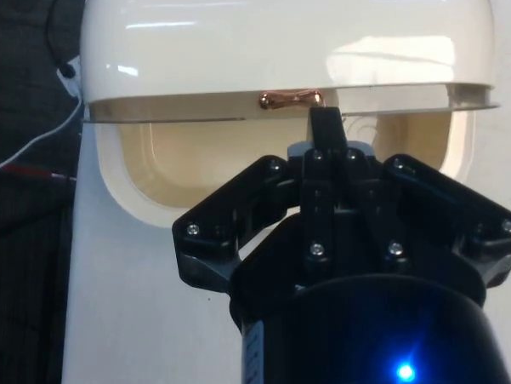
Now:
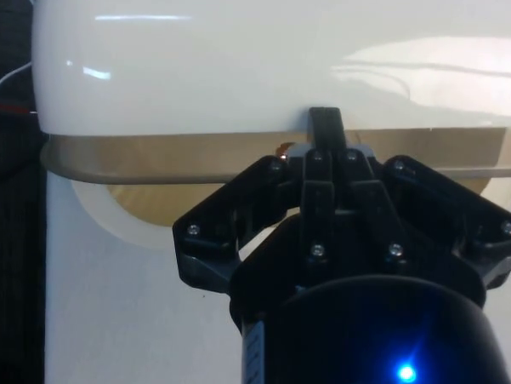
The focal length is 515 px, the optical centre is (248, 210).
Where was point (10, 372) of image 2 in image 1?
out of view
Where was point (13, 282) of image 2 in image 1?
[26, 337]
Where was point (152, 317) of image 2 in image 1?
[161, 319]
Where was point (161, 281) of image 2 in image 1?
[170, 284]
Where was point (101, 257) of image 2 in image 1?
[118, 263]
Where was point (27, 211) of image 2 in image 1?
[44, 267]
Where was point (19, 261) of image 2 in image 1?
[33, 316]
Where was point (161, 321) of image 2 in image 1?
[170, 323]
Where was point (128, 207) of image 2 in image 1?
[145, 193]
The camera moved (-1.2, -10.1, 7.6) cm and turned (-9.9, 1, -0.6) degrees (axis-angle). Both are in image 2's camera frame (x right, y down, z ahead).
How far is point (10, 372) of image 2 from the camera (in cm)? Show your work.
Match in image 1: out of view, so can't triangulate
Estimated depth ≈ 152.8 cm
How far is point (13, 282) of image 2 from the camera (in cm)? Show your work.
Match in image 1: (26, 337)
Lens distortion: small
Corrected for the turn = (26, 337) rotated by (9.9, -1, 0.6) degrees = (20, 244)
Disparity in y = 244 - 282 = -38 px
Pixels from centre = 244 - 210 = 34 px
Depth = (focal length × move down - pixels from centre × move ahead) / disparity = (515 × (-10.1) - 34 × 7.6) / (-38) = (-5201.5 - 258.4) / (-38) = -5459.9 / (-38) = 143.7 cm
